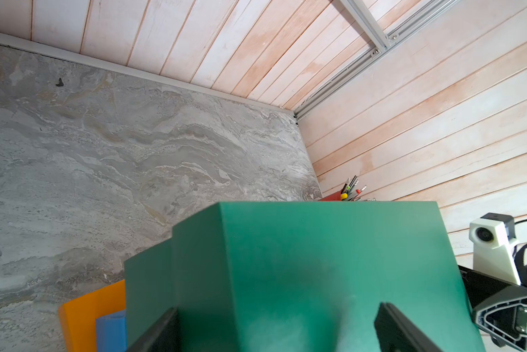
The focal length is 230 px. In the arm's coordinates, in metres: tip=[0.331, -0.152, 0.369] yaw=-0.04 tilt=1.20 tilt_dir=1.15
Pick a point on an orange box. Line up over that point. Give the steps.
Orange box: pixel (79, 312)
Spot straight below the gripper: (282, 314)
Offset right in the picture ≈ -0.047 m
Offset up in the picture ≈ 0.015 m
Picture right, in the arm's axes = (cos(yaw), sin(yaw)) = (cos(-0.04), sin(-0.04)) = (0.999, -0.040)
Picture up, in the arm's axes = (-sin(yaw), cos(yaw)) = (0.040, 0.999)
Move = offset right × picture right + offset up × picture up = -0.047 × (0.999, -0.040) + 0.015 × (0.040, 0.999) = (-0.046, 0.017) m
Goal = tip + move = (0.331, -0.152) + (-0.046, 0.017) = (0.285, -0.135) m
Distance to move = √((-0.046)² + 0.017²) = 0.049 m
Lined up before moving (within 0.02 m)? 0.049 ≥ 0.02, so no
